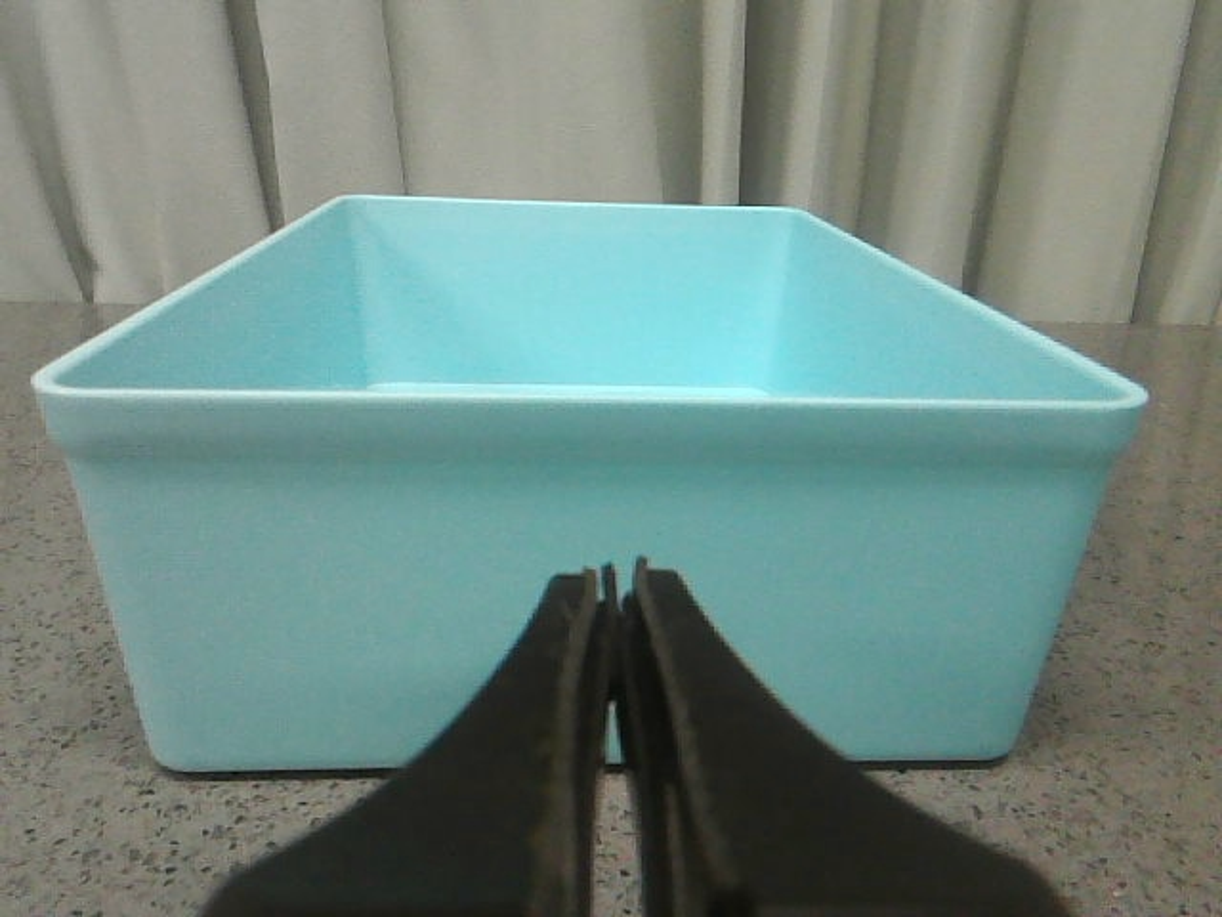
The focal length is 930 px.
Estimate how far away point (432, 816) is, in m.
0.065
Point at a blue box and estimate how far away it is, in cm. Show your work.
Location: (594, 554)
Endpoints: (75, 488), (1109, 471)
Size in the image = √((1109 − 75)² + (488 − 471)²) = 1034 px
Real size ≈ 22.1 cm
Depth = focal length × real size / size in the image = 930 × 22.1 / 1034 = 19.9 cm
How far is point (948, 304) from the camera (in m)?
0.305
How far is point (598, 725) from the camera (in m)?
0.107
